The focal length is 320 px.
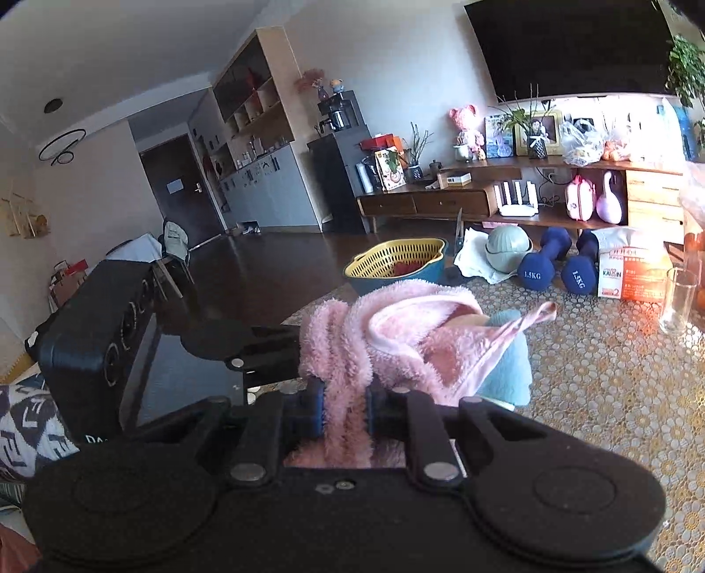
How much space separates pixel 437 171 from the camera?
5.970ft

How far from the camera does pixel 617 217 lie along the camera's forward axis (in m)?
1.110

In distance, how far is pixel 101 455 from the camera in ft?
0.164

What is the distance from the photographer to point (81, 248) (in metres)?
2.791

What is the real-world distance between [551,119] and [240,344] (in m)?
1.941

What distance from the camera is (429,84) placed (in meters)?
1.821

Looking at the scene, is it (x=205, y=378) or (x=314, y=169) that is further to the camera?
(x=314, y=169)

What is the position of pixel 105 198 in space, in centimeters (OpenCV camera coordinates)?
(-280.0, -119.0, 294.7)

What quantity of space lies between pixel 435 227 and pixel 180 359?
215.8cm

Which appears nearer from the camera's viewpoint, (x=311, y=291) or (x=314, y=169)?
(x=311, y=291)

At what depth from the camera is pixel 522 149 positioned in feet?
5.118

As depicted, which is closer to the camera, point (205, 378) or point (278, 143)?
point (205, 378)

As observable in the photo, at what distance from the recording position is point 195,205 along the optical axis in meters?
4.648

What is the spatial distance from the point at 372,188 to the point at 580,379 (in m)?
2.357

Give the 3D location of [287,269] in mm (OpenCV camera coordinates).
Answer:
(-452, -243, 2546)

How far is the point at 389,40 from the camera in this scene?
1.787 m

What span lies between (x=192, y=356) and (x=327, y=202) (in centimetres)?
293.1

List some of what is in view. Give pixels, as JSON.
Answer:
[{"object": "lace-covered bench", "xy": [617, 388]}]
